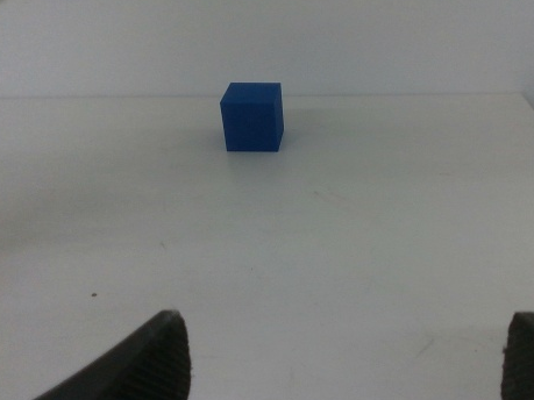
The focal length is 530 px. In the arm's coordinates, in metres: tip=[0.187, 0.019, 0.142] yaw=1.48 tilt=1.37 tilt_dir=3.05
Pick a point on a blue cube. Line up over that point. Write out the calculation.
Blue cube: pixel (251, 100)
Going straight down, the gripper lands: below the picture
Gap right in the picture: about -0.070 m
Gap up in the picture: about 0.385 m
Picture right, in the arm's axes = (cos(yaw), sin(yaw)) = (cos(1.48), sin(1.48)) = (0.091, 0.996)
Picture up, in the arm's axes = (-sin(yaw), cos(yaw)) = (-0.996, 0.091)
Move = gap right * picture right + gap up * picture up = -0.070 * (0.091, 0.996) + 0.385 * (-0.996, 0.091) = (-0.390, -0.035) m
Goal = tip + move = (0.187, 0.019) + (-0.390, -0.035) = (-0.203, -0.016) m
Distance to move = sqrt((-0.390)^2 + (-0.035)^2) = 0.392 m
Lined up before moving (within 0.02 m)? 0.392 >= 0.02, so no
